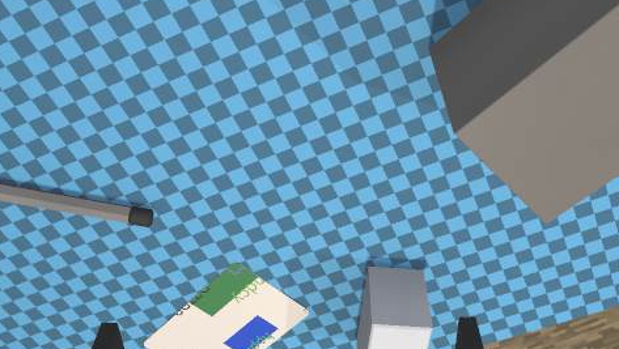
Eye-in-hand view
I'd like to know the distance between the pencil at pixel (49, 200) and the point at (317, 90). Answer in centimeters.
14.0 cm
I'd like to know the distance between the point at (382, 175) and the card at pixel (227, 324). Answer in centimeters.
13.0 cm
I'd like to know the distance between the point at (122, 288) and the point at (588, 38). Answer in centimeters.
26.8 cm
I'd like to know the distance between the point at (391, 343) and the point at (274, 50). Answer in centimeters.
14.9 cm
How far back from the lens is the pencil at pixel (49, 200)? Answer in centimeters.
32.6 cm
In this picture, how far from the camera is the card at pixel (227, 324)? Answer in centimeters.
37.8 cm
